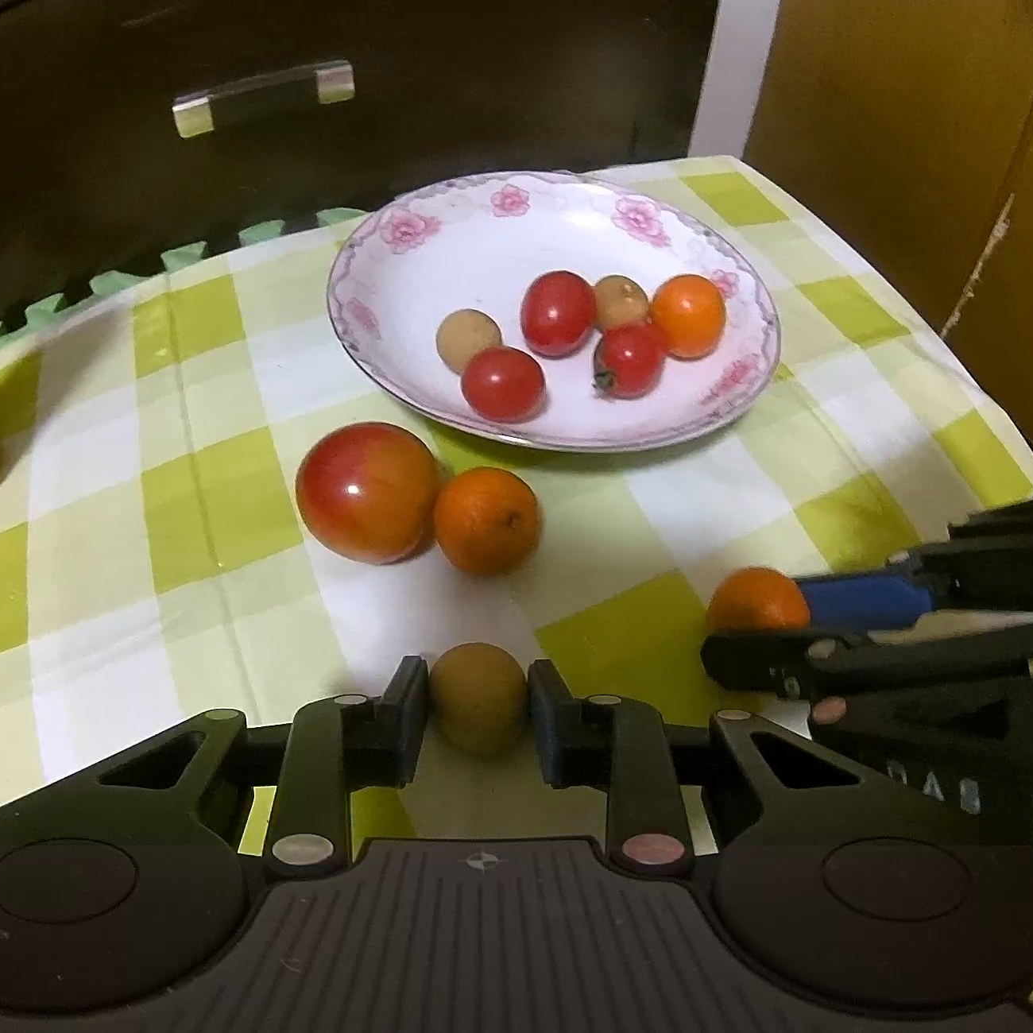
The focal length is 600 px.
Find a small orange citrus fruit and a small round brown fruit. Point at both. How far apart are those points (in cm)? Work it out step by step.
Small orange citrus fruit: pixel (485, 511), depth ≈ 17.3 cm
Small round brown fruit: pixel (467, 331), depth ≈ 20.7 cm
Offset across the image ≈ 6.7 cm
Depth offset = 20.7 - 17.3 = 3.4 cm
Total distance = √(offset across the image² + depth offset²) = √(6.7² + 3.4²) = 7.5 cm
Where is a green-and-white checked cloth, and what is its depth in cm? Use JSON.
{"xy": [136, 575], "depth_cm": 18.3}
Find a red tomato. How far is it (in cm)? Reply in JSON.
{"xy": [560, 310], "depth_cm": 21.5}
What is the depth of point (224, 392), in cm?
22.6
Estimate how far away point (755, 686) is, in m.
0.147
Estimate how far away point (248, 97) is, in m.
0.212
